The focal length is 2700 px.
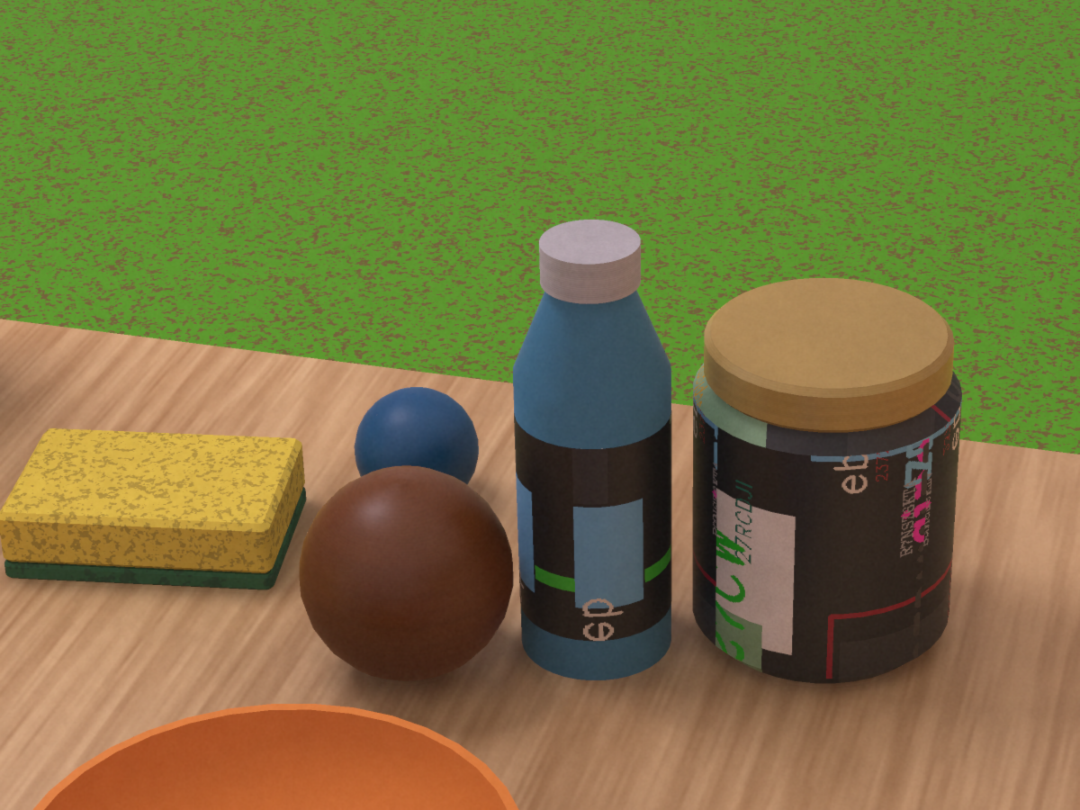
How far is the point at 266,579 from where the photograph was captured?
35.11 inches

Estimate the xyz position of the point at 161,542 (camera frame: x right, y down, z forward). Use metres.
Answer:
(-0.125, 0.045, 0.889)

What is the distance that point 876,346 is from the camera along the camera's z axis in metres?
0.810

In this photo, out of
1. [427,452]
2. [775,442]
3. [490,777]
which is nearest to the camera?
[490,777]

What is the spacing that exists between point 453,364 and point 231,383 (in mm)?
1478

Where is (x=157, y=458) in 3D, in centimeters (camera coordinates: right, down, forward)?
(-13.1, 1.8, 92.2)

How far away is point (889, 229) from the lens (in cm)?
272.2

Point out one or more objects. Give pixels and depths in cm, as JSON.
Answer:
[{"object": "jar", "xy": [824, 479], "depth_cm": 79.8}, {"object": "sponge", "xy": [154, 508], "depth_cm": 89.3}]

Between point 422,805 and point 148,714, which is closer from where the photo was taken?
point 422,805

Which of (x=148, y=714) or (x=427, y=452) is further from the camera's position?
(x=427, y=452)

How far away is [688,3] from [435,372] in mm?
961

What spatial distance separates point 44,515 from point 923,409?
29.4 centimetres

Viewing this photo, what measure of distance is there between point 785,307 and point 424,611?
0.146 meters

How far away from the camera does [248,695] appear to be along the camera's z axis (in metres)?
0.843

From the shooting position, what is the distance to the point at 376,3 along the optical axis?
3.307 meters

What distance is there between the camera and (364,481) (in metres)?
0.830

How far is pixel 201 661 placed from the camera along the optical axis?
860 millimetres

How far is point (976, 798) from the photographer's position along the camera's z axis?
78.9cm
